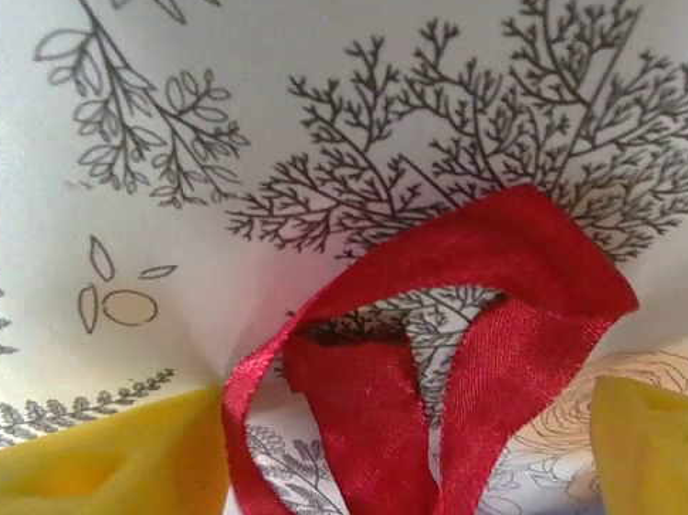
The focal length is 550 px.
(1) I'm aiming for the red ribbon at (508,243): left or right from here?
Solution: right
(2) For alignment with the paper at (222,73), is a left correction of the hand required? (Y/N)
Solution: Y
